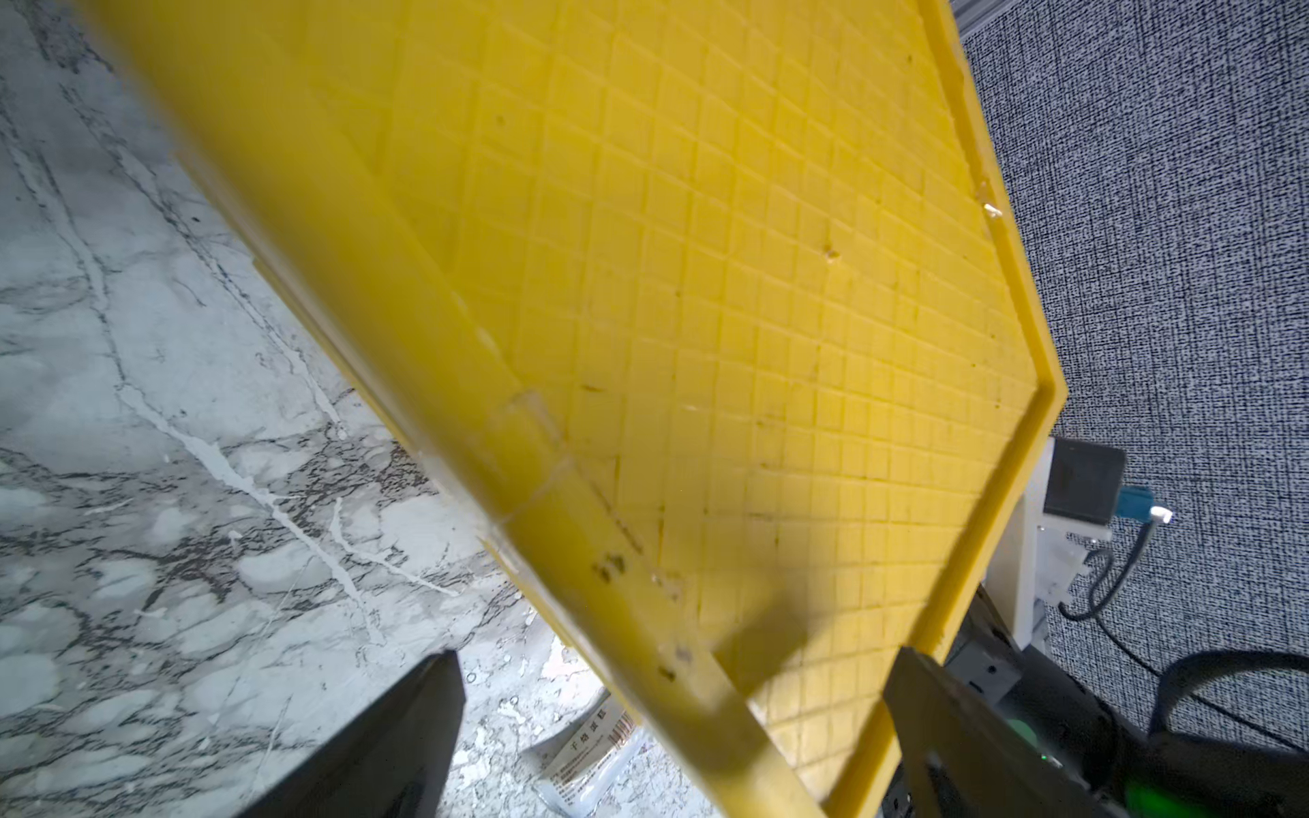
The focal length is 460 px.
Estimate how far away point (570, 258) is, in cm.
7.7
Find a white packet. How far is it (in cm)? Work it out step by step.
Pixel: (575, 782)
Endpoints: (567, 741), (615, 779)
Apparent span = √((615 - 567)² + (779 - 741)²) = 61 px
True span ≈ 3.6 cm
Depth = focal length × true span / apparent span = 460 × 3.6 / 61 = 27.1 cm
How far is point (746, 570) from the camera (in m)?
0.099
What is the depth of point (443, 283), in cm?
6.2
